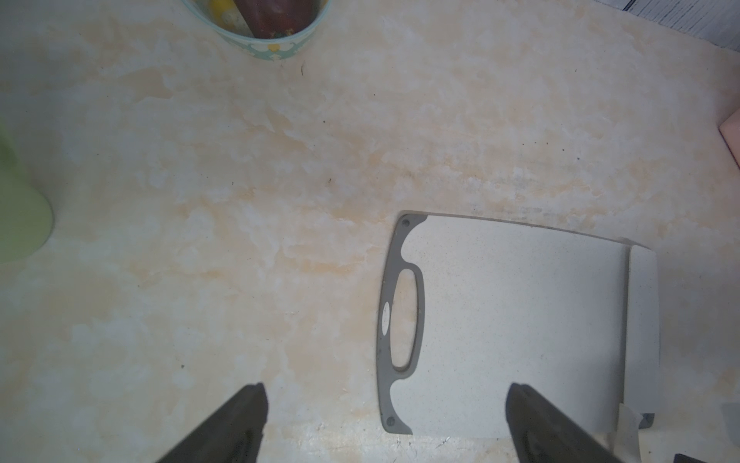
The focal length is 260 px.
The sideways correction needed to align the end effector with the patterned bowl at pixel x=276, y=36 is 8 cm left.
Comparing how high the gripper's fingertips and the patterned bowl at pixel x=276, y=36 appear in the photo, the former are lower.
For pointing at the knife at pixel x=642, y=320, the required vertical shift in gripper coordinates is down.
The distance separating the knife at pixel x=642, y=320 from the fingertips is 39 cm.
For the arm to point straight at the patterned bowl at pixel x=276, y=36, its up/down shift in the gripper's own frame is 13 cm up.
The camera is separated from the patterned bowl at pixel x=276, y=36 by 21 cm.
